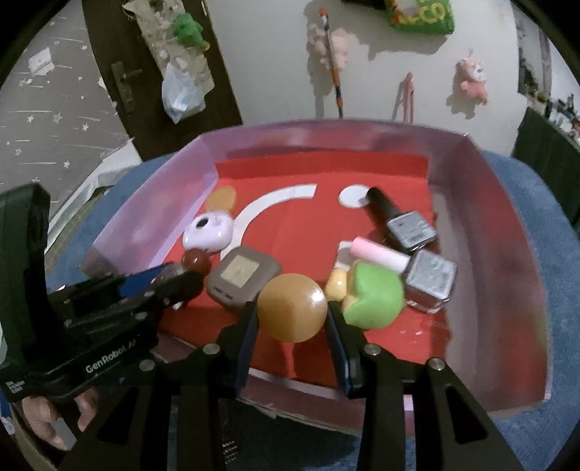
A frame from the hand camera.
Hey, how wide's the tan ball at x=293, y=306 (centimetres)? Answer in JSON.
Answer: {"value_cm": 3.7}
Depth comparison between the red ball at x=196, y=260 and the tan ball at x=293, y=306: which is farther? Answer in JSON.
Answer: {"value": "red ball"}
